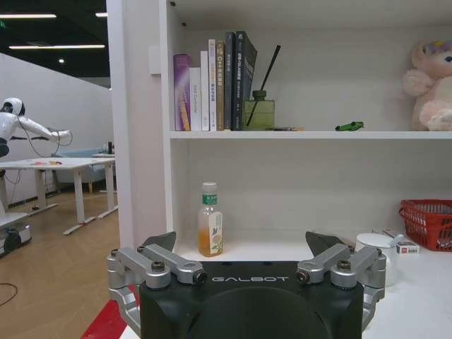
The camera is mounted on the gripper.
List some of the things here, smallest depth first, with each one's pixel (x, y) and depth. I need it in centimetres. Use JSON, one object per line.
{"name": "white table", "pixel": [418, 306], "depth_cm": 55.5}
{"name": "white mug", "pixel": [382, 241], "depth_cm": 63.2}
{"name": "book", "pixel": [212, 46], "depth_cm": 72.7}
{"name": "book", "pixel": [219, 44], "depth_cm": 73.0}
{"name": "book", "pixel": [204, 54], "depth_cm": 73.3}
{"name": "book", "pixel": [229, 68], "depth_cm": 73.8}
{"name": "book", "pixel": [181, 62], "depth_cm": 74.8}
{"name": "book", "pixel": [195, 83], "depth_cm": 75.4}
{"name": "juice bottle", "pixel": [210, 219], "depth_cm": 76.0}
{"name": "book", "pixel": [246, 53], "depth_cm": 76.9}
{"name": "small white box", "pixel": [406, 247], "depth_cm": 79.3}
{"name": "pink teddy bear", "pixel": [431, 81], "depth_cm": 79.4}
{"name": "red plastic basket", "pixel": [428, 222], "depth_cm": 79.9}
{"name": "green glass diffuser bottle", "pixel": [258, 114], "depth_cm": 81.5}
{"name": "green toy car", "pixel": [354, 126], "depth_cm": 81.8}
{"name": "small white box", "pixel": [154, 52], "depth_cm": 93.3}
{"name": "white table", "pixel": [75, 164], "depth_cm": 313.5}
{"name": "blue sofa", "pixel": [94, 173], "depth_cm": 494.8}

